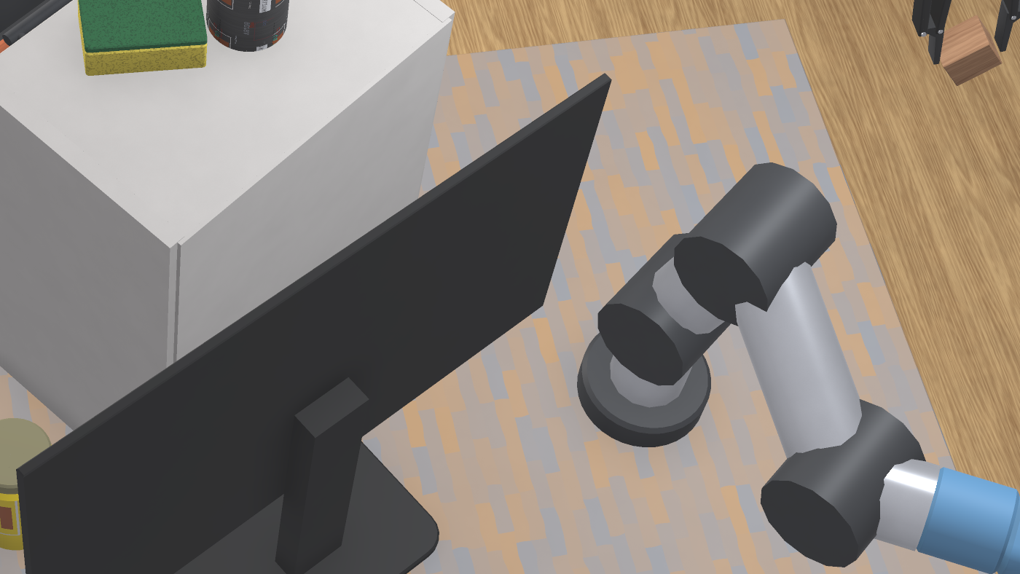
Query: i need the depth for the monitor at (x=314, y=389)
Report lengths in meters.
Result: 1.72
Query: How much distance lies between the block at (x=968, y=51) and the monitor at (x=314, y=389), point to point? Report lengths in meters.
Result: 0.67
Query: Estimate the real-world distance between pixel (x=208, y=68) and pixel (x=644, y=494). Report lengths in meters.
Result: 0.61
